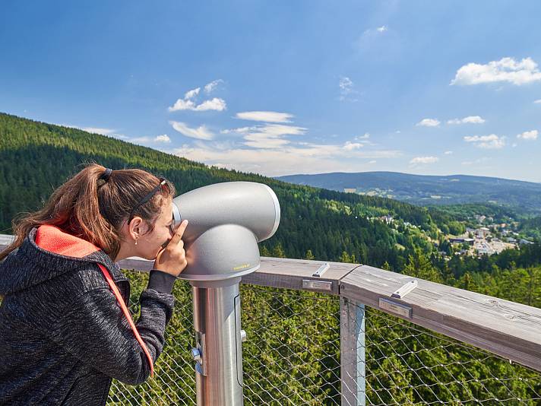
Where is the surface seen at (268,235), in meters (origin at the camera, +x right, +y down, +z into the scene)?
(-0.01, 0.09, 1.07)

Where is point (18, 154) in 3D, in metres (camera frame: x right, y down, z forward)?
(-44.56, -8.53, 66.36)

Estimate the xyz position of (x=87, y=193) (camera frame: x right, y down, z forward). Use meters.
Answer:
(-0.47, -0.02, 0.96)

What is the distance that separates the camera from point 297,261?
1272 mm

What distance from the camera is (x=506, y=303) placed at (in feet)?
2.70

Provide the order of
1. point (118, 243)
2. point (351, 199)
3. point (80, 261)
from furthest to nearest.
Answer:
point (351, 199), point (118, 243), point (80, 261)

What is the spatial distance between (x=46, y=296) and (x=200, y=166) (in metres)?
76.6

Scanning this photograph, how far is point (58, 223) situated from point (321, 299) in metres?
0.96

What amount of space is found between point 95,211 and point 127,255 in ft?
0.49

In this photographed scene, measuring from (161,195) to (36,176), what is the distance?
67.4m

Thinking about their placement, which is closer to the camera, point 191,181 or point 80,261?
point 80,261

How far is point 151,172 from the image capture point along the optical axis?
3.42ft

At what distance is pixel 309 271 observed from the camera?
45.4 inches

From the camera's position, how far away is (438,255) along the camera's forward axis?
190 ft

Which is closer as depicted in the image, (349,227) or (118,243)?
(118,243)

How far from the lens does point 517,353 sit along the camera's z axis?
2.26 feet

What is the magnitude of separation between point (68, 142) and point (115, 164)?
55.1ft

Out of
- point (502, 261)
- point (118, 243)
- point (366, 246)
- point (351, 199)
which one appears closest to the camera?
point (118, 243)

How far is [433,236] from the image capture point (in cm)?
7277

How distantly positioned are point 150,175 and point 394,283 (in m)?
0.72

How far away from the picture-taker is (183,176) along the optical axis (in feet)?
209

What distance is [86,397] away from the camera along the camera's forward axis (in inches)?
36.4

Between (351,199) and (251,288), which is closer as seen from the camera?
(251,288)
